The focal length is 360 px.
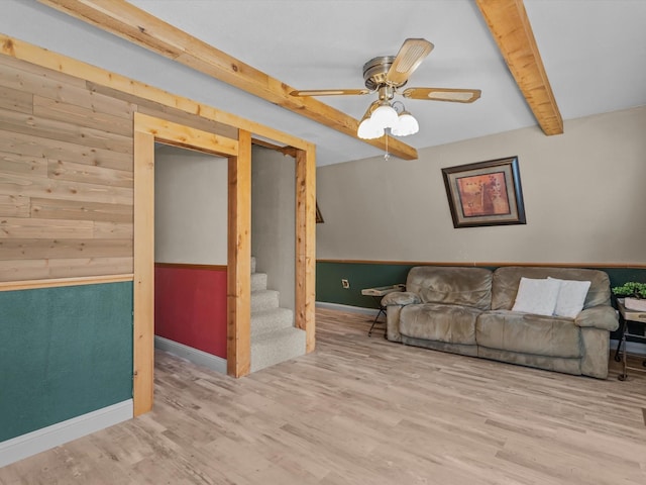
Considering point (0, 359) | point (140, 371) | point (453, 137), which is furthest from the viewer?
point (453, 137)

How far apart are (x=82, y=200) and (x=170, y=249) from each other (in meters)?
1.89

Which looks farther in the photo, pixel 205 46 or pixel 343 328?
pixel 343 328

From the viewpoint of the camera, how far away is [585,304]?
3795 mm

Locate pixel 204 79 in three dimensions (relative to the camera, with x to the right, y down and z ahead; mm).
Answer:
(-845, -1162, 2586)

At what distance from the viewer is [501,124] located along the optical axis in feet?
12.1

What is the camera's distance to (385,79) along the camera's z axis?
2.27 meters

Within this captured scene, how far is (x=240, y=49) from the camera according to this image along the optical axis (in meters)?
2.25

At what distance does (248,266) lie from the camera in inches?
135

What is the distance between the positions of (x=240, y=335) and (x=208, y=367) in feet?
1.97

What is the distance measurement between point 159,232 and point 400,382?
316 centimetres

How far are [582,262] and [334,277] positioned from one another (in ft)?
12.3

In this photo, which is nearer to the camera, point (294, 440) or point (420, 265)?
point (294, 440)

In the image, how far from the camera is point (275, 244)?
4461 mm

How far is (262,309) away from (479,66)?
315cm

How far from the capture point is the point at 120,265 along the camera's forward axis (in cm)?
252

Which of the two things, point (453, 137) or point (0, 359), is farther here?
point (453, 137)

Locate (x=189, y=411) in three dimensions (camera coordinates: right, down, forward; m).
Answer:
(-0.98, 1.24, 2.67)

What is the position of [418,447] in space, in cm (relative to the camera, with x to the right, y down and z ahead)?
(58, 124, 220)

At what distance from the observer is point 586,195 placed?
3797 mm

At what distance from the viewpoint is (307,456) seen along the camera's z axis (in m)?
2.12

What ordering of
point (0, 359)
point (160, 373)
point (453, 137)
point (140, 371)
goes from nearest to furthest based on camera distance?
point (0, 359)
point (140, 371)
point (160, 373)
point (453, 137)

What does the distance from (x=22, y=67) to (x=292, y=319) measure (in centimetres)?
316
